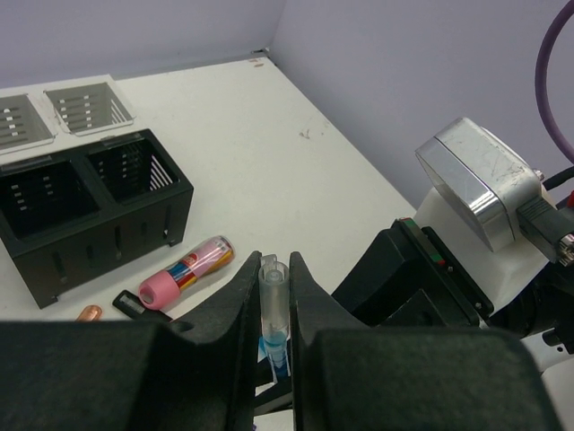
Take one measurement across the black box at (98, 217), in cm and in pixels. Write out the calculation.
Real span ≈ 14.9 cm
Edge pixels: (67, 150), (121, 264)
Span in pixels = sqrt((121 - 67)^2 + (264 - 150)^2) = 126 px
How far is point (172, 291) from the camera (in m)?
0.43
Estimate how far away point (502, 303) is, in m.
0.14
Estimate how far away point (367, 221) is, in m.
0.68
